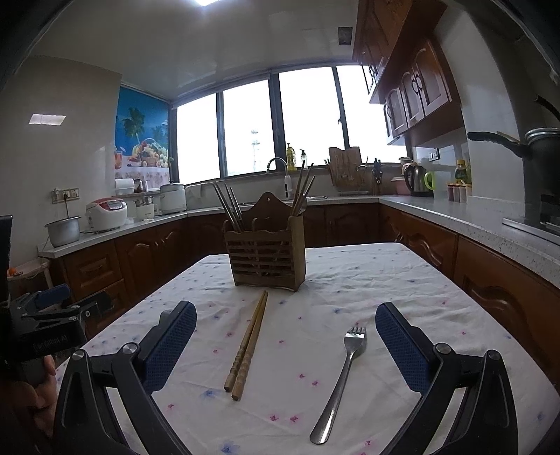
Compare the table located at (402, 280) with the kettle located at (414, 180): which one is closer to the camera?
the table
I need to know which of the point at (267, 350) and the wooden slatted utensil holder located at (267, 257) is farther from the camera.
the wooden slatted utensil holder located at (267, 257)
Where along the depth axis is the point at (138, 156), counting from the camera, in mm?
1530 millimeters
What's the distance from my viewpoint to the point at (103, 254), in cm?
77.0 centimeters
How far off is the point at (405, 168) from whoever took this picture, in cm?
118.2 centimeters
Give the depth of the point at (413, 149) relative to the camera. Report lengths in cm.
154.9 centimeters
